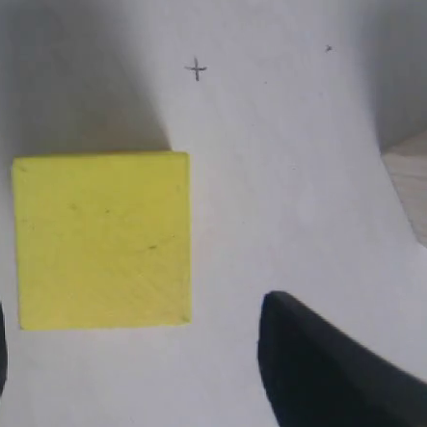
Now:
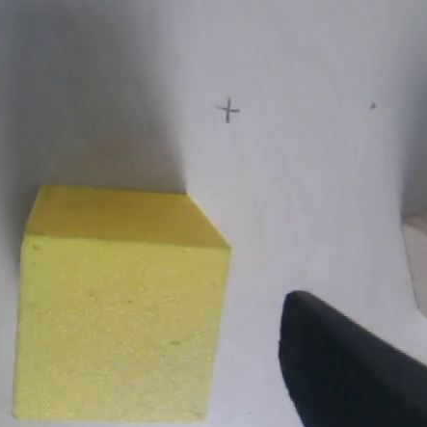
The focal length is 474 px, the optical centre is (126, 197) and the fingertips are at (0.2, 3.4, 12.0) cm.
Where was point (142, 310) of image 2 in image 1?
[119, 218]
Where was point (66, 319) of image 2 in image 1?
[55, 231]
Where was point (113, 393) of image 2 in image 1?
[104, 300]
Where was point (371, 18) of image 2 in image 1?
out of view
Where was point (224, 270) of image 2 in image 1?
[185, 173]
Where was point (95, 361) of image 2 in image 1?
[85, 270]
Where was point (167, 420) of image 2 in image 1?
[156, 324]
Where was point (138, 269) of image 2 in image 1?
[110, 180]
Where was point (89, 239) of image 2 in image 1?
[66, 157]
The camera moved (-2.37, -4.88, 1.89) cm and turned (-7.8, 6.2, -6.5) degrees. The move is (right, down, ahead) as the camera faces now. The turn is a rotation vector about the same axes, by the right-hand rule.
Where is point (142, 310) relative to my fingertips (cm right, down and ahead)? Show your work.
In image 1: (119, 218)
Lens distortion: small
With the camera's turn undone = (119, 218) rotated by (7.8, -6.2, 6.5) degrees = (69, 149)
Parallax in y = 149 − 310 = -161 px
Pixels from centre = 149 − 197 = -48 px
Depth = (focal length × move down − pixels from centre × move ahead) / parallax = (474 × (-4.88) − (-48) × 1.89) / (-161) = (-2313.12 − (-90.72)) / (-161) = -2222.4 / (-161) = 13.8 cm
Right of the camera = (x − centre x) × depth / focal length = (142 − 126) × 13.8 / 474 = 0.5 cm
Down from the camera = (y − centre y) × depth / focal length = (310 − 197) × 13.8 / 474 = 3.3 cm
Offset = (right, down, depth) − fingertips = (0.5, 3.3, 13.8) − (0.2, 3.4, 12.0) = (0.3, -0.1, 1.8) cm
Would the fingertips close on that exact spot? no
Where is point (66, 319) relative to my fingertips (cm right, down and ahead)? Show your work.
In image 1: (55, 231)
Lens distortion: small
With the camera's turn undone = (55, 231) rotated by (7.8, -6.2, 6.5) degrees = (2, 155)
Parallax in y = 155 − 319 = -164 px
Pixels from centre = 155 − 197 = -42 px
Depth = (focal length × move down − pixels from centre × move ahead) / parallax = (474 × (-4.88) − (-42) × 1.89) / (-164) = (-2313.12 − (-79.38)) / (-164) = -2233.74 / (-164) = 13.6 cm
Right of the camera = (x − centre x) × depth / focal length = (66 − 126) × 13.6 / 474 = -1.7 cm
Down from the camera = (y − centre y) × depth / focal length = (319 − 197) × 13.6 / 474 = 3.5 cm
Offset = (right, down, depth) − fingertips = (-1.7, 3.5, 13.6) − (0.2, 3.4, 12.0) = (-1.9, 0.1, 1.6) cm
Would the fingertips close on that exact spot? maybe
